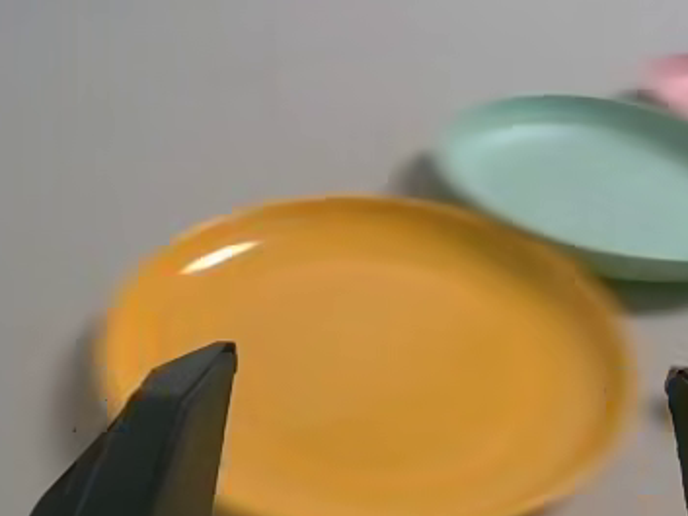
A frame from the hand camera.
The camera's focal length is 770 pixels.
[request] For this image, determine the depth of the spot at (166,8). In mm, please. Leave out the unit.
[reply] 638
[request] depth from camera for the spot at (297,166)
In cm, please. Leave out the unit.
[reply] 43
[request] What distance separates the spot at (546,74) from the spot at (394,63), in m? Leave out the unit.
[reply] 0.11
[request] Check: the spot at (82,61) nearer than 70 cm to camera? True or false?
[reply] True
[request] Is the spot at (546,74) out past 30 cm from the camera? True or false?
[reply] True
